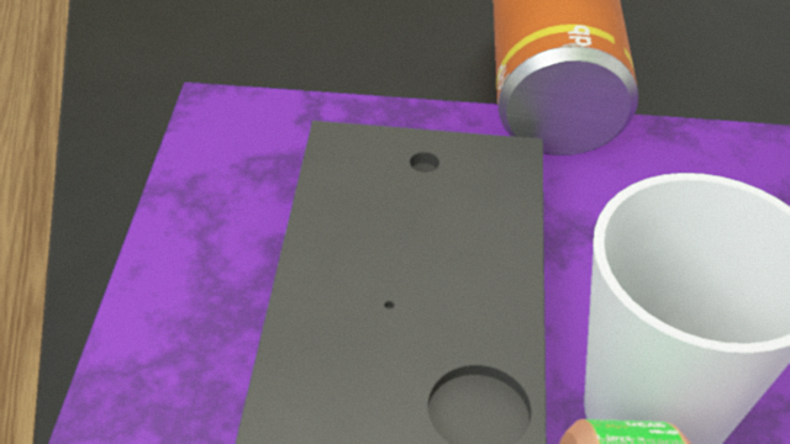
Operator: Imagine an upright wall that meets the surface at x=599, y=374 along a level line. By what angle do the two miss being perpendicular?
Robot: 83°
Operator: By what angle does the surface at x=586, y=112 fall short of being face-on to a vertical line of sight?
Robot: 90°
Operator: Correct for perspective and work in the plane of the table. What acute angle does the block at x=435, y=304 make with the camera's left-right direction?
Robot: 84°
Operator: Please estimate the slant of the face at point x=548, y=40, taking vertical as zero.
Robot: 67°
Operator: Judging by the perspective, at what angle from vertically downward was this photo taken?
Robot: 44°
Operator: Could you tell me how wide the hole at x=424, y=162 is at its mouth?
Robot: 0.6 in
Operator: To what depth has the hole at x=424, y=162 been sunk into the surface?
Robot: 0.3 in
